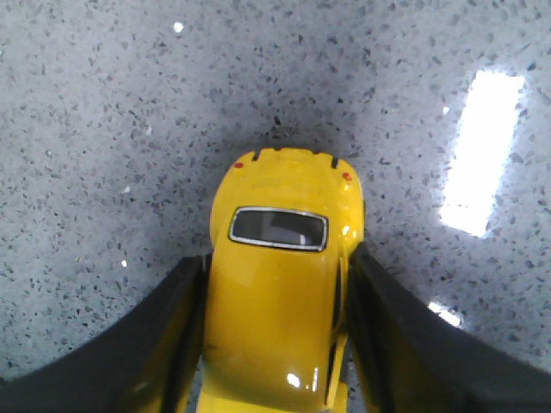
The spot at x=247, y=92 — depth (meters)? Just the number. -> 0.146
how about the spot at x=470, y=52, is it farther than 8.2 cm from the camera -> yes
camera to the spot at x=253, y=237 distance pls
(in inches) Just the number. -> 4.5
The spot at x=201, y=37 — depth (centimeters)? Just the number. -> 14.8
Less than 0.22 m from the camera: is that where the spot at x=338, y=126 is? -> yes
